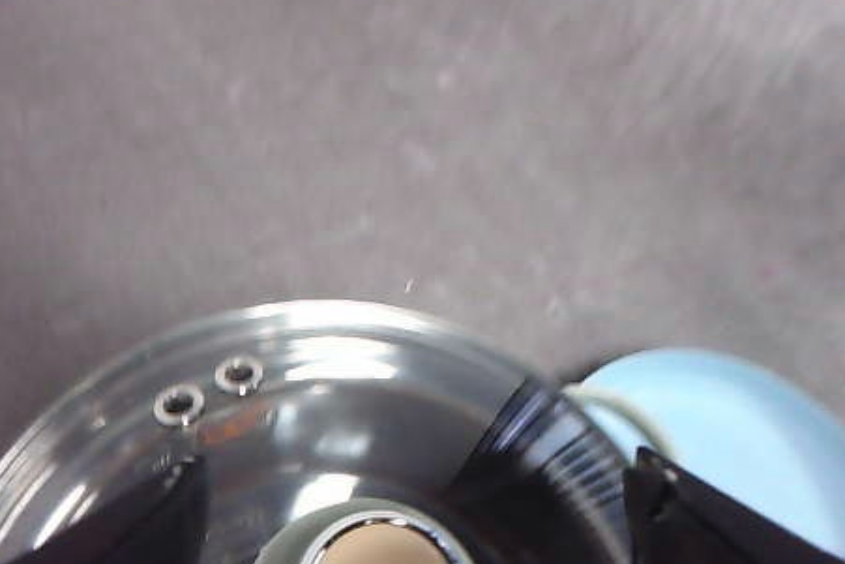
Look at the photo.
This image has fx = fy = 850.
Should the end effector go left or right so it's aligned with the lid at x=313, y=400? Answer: Left.
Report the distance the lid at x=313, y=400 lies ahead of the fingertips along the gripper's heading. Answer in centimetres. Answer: 17.4 centimetres.
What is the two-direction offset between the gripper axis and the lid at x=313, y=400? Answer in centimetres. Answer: 4.0 centimetres left / 7.4 centimetres down.
